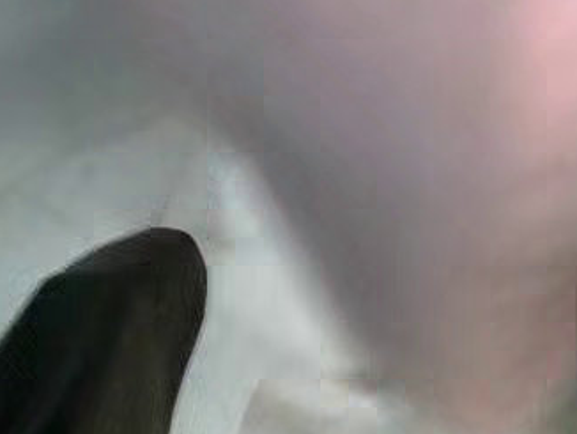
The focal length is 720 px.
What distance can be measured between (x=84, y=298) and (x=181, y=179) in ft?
2.106

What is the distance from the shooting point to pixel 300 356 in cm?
70.0

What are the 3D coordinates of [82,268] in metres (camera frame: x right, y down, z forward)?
(-0.023, 0.006, 0.081)

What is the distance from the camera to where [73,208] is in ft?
2.239

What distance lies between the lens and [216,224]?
0.705 metres

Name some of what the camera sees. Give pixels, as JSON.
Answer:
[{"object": "blurred pillow", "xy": [427, 114]}]

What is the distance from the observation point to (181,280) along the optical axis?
8.9cm

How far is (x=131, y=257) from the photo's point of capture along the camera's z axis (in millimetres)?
84

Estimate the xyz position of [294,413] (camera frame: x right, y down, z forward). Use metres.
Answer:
(0.007, 0.192, 0.693)

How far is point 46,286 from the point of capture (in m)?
0.078

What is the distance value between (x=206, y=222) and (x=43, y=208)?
0.153 m

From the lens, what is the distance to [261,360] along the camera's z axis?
2.274 ft

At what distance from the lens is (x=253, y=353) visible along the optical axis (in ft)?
2.272
